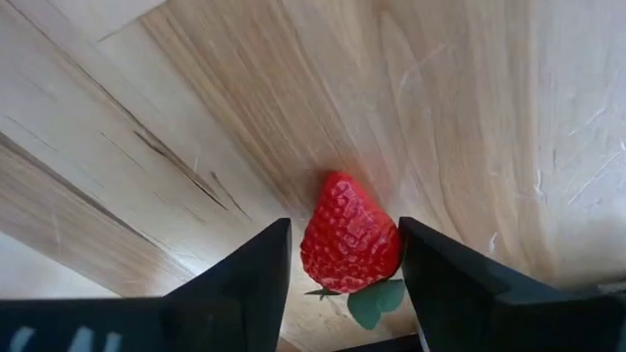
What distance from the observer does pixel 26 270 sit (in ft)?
0.449

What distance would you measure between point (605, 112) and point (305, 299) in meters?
0.138

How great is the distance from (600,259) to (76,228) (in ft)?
0.718

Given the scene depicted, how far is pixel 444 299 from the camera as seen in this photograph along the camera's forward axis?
0.244 feet

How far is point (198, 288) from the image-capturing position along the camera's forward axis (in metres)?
0.061

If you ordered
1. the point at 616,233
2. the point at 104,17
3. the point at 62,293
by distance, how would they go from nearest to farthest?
the point at 104,17, the point at 616,233, the point at 62,293

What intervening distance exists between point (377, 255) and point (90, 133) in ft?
0.294

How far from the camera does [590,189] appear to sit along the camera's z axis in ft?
0.367

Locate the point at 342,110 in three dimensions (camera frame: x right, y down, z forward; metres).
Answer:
(0.008, -0.018, 0.089)

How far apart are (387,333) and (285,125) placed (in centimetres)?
15.6

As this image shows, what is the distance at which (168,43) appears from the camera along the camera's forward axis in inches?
2.99

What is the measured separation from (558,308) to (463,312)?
26mm

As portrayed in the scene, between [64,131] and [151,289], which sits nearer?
[64,131]

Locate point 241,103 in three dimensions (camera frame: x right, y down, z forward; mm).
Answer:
(-19, -19, 87)

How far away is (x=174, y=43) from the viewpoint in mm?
76

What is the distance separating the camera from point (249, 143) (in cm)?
9.6

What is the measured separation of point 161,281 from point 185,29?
11.6 centimetres

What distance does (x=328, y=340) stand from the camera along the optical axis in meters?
0.195

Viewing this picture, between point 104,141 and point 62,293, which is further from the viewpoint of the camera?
point 62,293

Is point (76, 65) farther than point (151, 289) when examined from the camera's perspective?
No

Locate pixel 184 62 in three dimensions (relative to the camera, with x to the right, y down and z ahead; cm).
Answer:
(-3.1, -2.8, 7.9)

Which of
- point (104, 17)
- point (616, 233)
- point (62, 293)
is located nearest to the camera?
point (104, 17)

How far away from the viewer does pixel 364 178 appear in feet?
0.347
